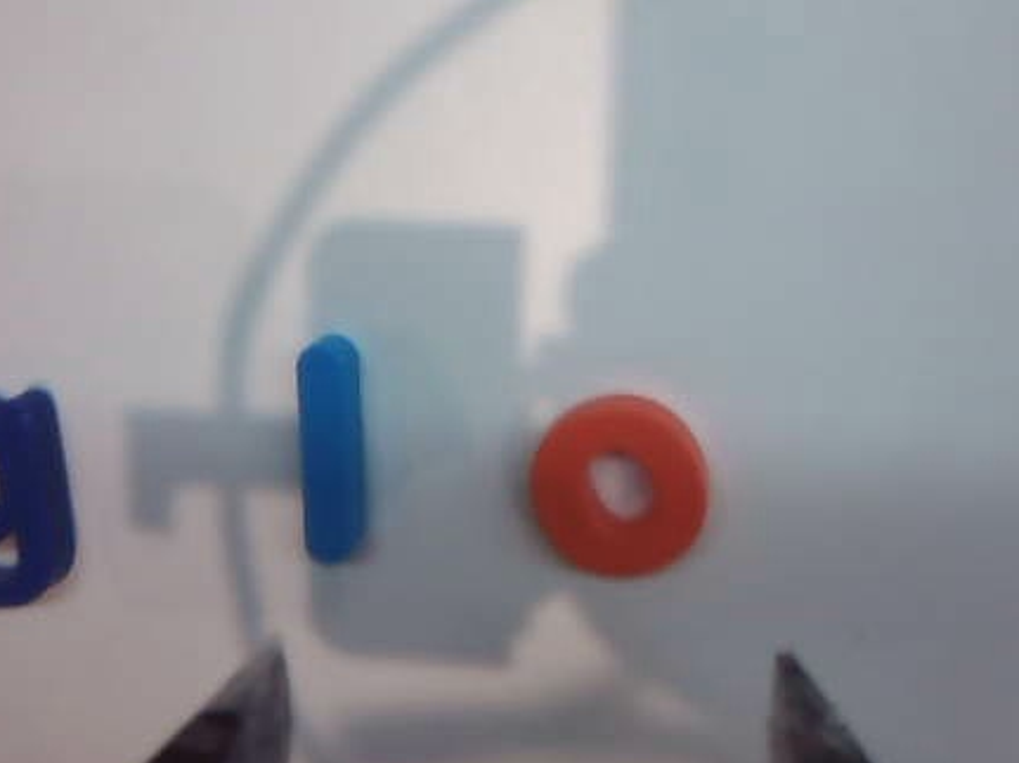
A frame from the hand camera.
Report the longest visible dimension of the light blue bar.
3.3 cm
